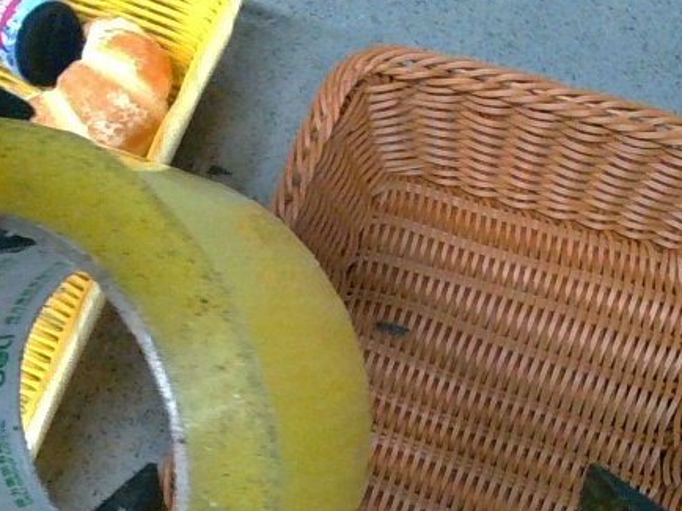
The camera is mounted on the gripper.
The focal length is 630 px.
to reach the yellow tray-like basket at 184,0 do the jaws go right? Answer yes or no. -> No
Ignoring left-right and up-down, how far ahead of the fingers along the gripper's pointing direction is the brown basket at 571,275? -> Roughly 20.9 centimetres
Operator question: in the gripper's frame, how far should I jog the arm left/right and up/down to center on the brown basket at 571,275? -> Right: 12.2 centimetres and down: 5.8 centimetres
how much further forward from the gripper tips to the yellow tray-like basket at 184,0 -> Roughly 29.3 centimetres
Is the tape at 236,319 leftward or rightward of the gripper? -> Left
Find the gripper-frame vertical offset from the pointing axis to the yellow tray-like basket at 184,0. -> Up: 6.0 centimetres
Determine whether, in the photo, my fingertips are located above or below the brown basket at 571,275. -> Below
